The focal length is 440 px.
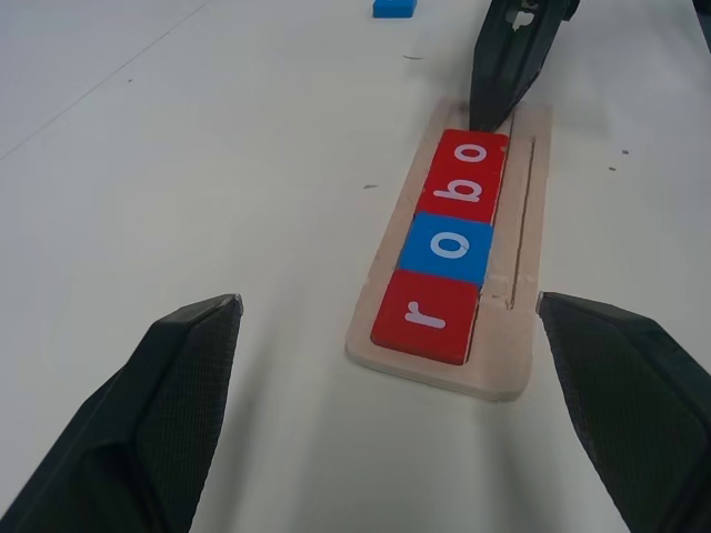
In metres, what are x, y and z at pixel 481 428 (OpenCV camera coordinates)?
(0.036, 0.045, 0.124)

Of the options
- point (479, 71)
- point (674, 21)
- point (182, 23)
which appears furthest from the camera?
point (182, 23)

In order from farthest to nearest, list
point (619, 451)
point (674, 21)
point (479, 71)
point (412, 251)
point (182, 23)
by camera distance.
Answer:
point (182, 23) → point (674, 21) → point (479, 71) → point (412, 251) → point (619, 451)

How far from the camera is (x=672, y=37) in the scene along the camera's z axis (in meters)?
0.263

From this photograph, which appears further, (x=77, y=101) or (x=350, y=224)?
(x=77, y=101)

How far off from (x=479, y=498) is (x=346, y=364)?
0.175ft

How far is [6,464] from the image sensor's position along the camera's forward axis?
0.417 ft

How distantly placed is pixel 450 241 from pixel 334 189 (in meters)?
0.065

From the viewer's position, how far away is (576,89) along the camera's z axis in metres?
0.233

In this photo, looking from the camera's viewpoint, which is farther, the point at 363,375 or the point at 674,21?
the point at 674,21

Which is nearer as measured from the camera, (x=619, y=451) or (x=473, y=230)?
(x=619, y=451)

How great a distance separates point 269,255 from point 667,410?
0.454ft

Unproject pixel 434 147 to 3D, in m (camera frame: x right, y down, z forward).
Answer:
(0.037, -0.056, 0.202)

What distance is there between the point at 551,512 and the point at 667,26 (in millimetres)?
310

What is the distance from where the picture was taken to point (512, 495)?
0.368ft

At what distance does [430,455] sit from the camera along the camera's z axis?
0.120 m

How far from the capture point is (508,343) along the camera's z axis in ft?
0.435

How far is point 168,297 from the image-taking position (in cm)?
16.3

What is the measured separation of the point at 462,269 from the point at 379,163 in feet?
0.266

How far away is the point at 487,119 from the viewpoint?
0.198m

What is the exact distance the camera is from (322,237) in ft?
0.582

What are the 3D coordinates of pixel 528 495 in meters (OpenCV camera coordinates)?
(0.045, 0.059, 0.112)
